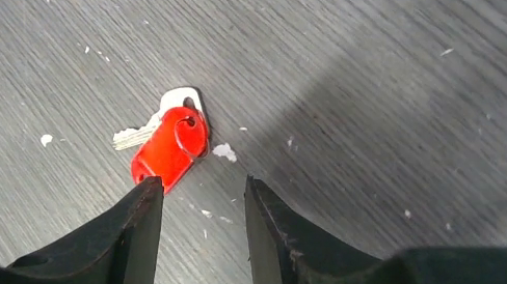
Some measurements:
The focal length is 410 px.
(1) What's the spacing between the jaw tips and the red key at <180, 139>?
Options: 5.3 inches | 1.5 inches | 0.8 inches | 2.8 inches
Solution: 0.8 inches
